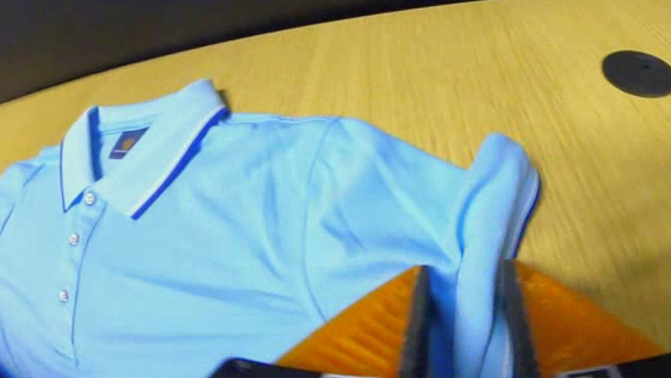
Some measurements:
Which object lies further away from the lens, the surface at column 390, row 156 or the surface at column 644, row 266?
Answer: The surface at column 390, row 156.
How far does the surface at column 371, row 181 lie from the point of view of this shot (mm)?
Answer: 183 millimetres.
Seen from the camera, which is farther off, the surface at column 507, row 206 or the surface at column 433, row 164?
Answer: The surface at column 433, row 164.
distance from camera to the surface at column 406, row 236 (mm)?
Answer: 164 millimetres.
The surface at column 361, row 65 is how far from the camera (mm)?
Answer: 252 millimetres.
